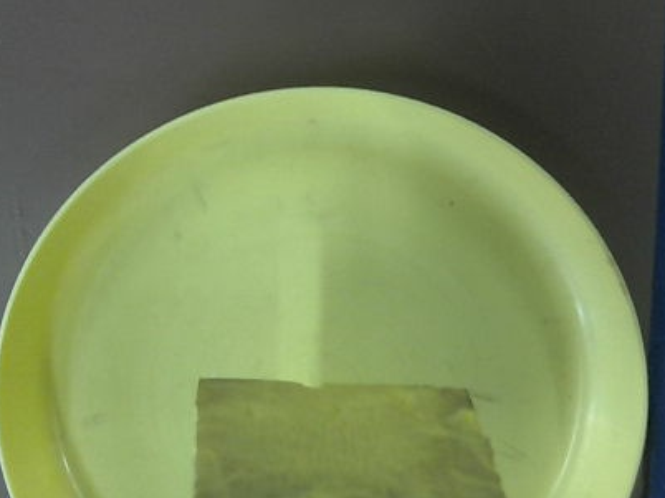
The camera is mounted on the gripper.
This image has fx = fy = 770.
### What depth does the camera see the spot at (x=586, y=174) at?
The z-distance from the camera to the spot at (x=586, y=174) is 22.7 centimeters.

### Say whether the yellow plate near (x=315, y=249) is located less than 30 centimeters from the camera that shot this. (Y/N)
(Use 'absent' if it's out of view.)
Y

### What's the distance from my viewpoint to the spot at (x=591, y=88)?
Looking through the camera, the spot at (x=591, y=88) is about 22.3 centimeters away.

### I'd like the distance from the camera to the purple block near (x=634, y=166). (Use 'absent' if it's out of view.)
absent

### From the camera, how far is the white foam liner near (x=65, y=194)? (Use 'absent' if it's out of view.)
absent

